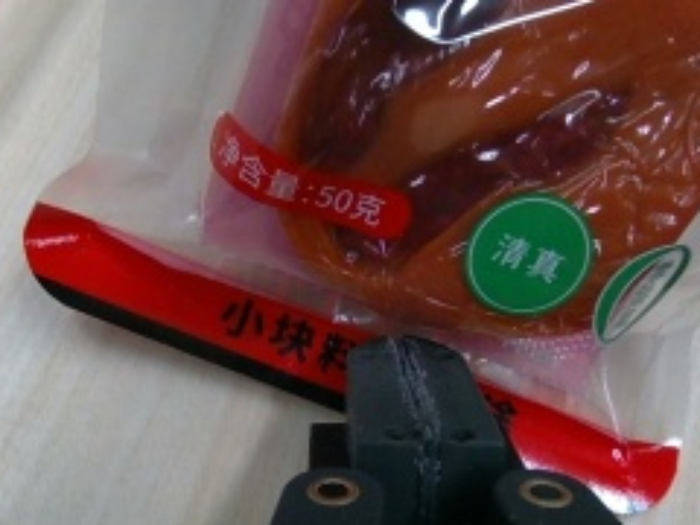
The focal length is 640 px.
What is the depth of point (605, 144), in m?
0.088
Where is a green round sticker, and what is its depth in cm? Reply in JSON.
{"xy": [532, 243], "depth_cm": 9.3}
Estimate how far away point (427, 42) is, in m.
0.088
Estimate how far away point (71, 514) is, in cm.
10.5
